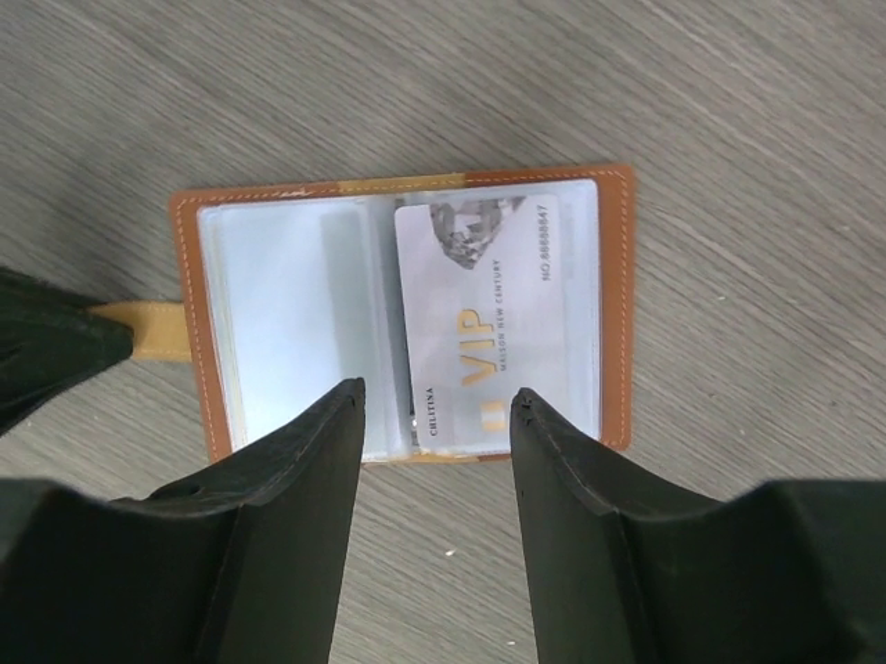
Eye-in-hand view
**Which of the pale credit card @ 481,266 or the tan strap @ 158,325 does not have the other one to its right, from the camera's view?
A. the pale credit card B. the tan strap**
A

**If the pale credit card @ 481,266 started tipping sideways toward the tan strap @ 158,325, which side of the pale credit card @ 481,266, right or left as the camera sees it, would need a brace?
A. right B. left**
B

**Which half of a non-mirrored copy of this photo contains the part of the card holder @ 291,275, right or left?
A. right B. left**
B

